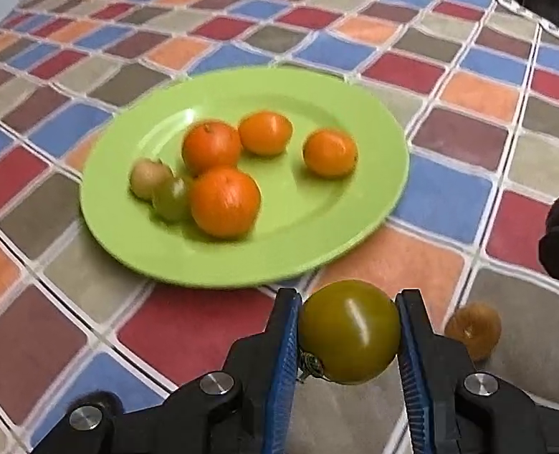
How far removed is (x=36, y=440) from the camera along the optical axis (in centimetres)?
17.7

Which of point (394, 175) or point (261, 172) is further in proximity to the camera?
point (261, 172)

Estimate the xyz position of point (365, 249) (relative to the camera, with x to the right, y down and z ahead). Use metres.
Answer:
(0.048, 0.013, 0.245)

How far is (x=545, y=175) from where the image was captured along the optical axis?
0.275 meters

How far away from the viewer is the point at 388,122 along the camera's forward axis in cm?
29.4

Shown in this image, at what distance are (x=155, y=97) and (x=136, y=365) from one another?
220mm

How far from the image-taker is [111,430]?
73 mm

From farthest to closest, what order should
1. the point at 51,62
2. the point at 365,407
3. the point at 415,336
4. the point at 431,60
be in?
the point at 51,62, the point at 431,60, the point at 365,407, the point at 415,336

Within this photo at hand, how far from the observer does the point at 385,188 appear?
0.250 metres

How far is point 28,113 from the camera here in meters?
0.385

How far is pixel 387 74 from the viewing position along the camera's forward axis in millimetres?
381

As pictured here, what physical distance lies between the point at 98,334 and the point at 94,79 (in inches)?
11.92

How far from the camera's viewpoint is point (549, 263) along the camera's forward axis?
0.131 m

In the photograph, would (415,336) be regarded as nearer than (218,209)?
Yes

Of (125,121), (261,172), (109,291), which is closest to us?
(109,291)

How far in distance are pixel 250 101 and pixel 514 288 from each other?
0.239 meters

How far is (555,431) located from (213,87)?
0.341 meters

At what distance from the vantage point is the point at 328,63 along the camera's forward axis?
39.9 centimetres

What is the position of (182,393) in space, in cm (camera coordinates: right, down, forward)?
(-1.9, 3.2, 7.9)

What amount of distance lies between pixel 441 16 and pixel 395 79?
0.200 m

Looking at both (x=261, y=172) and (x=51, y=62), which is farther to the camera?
(x=51, y=62)

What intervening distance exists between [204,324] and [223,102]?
0.628 feet

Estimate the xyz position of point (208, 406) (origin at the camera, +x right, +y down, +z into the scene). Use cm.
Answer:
(-1.4, 3.3, 7.6)
